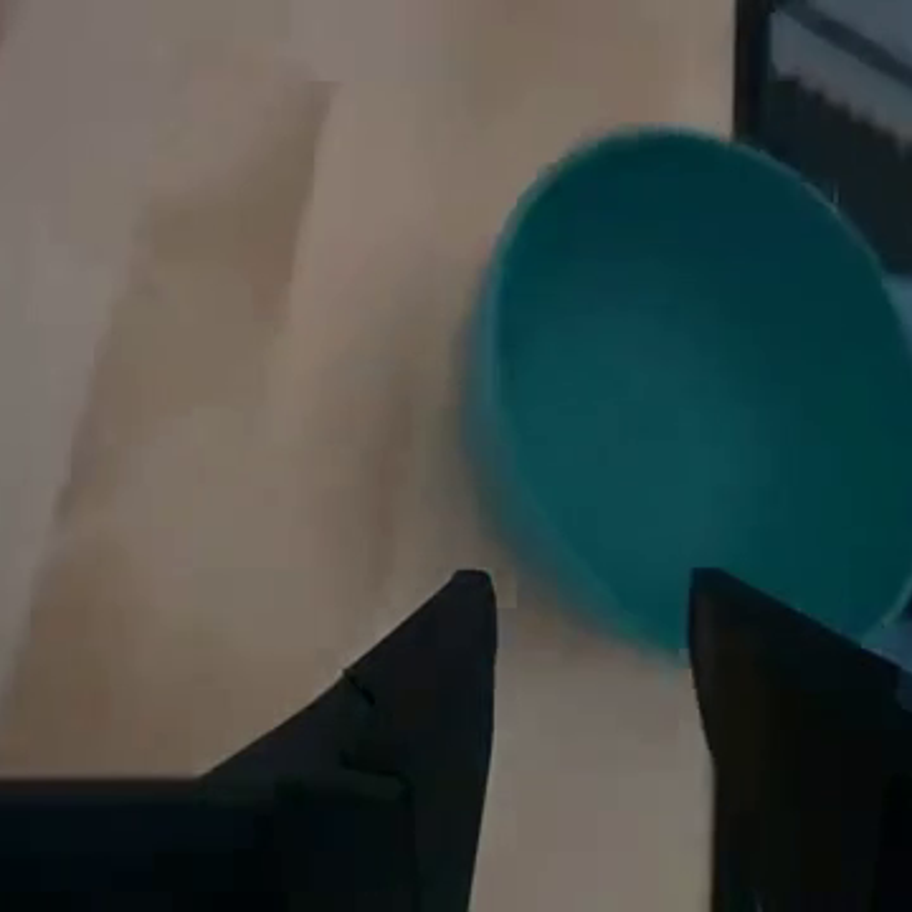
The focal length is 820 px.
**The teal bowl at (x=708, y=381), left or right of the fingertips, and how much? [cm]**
5.5 right

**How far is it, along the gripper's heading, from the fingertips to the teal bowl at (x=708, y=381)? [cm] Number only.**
18.9

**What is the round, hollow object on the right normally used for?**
holding or serving food

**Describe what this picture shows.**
A teal bowl sits on a light wooden surface, with the two dark fingers of a gripper reaching in from the bottom of the dim, slightly blurry view.

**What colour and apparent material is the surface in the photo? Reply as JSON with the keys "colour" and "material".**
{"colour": "light brown", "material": "wood"}

